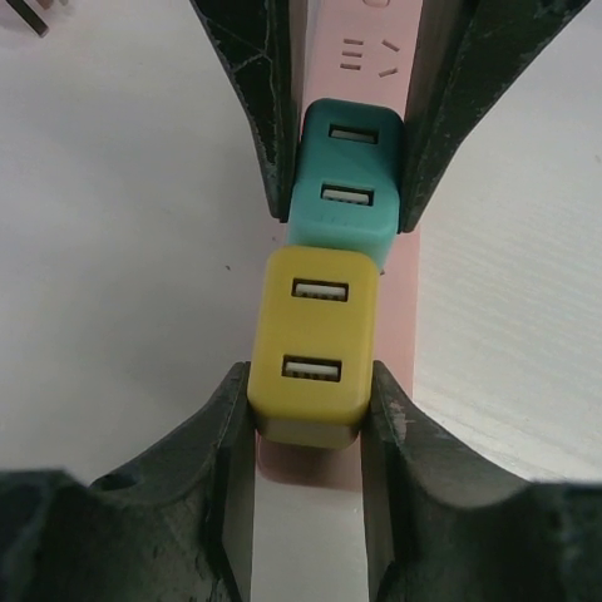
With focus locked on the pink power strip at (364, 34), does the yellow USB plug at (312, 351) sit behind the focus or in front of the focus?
In front of the focus

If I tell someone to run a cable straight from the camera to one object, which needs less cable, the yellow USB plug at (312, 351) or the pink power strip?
The yellow USB plug

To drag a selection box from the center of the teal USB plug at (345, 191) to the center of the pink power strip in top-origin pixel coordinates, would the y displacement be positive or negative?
Negative

